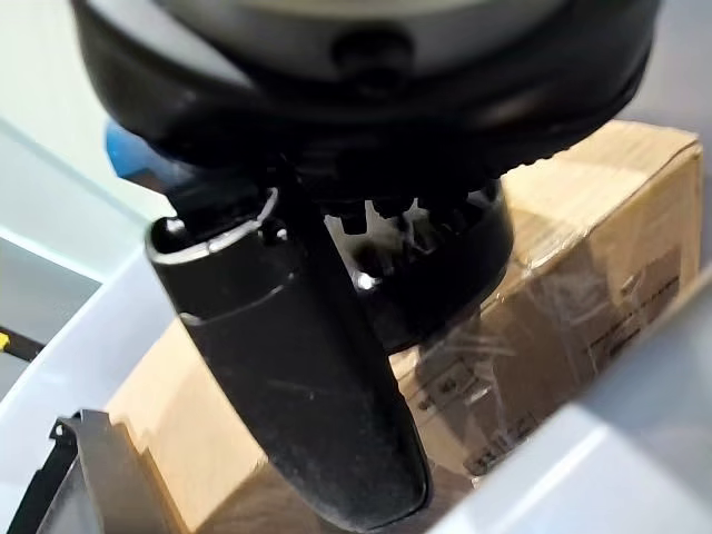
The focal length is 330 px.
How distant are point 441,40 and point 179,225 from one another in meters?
0.051

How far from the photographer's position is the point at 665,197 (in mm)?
129

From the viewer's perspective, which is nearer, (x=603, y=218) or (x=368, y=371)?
(x=368, y=371)

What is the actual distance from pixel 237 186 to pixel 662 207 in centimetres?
16.1

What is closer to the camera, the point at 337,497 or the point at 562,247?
the point at 337,497

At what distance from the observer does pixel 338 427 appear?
0.221ft

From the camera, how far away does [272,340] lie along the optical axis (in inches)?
2.42

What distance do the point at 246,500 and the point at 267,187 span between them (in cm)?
16.7

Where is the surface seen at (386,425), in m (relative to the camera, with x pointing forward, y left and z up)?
(0.069, -0.007, -0.030)

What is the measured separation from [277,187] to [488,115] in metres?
0.036

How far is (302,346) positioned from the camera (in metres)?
0.062

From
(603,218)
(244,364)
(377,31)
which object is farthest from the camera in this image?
(603,218)

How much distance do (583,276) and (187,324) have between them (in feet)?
0.483

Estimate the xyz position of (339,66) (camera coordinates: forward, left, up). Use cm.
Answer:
(4.7, 0.2, 3.0)

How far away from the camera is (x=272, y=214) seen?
55mm

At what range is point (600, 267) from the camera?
0.452 ft

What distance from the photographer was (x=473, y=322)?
0.136m

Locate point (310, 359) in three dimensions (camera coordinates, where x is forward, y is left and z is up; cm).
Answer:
(6.3, 0.8, -1.5)

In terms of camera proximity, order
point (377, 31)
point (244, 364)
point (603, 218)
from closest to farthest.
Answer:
1. point (377, 31)
2. point (244, 364)
3. point (603, 218)

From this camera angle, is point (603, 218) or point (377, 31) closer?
point (377, 31)

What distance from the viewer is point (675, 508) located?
12.2 centimetres

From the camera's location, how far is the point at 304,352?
0.204 feet

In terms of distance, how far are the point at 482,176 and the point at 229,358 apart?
6.1 centimetres
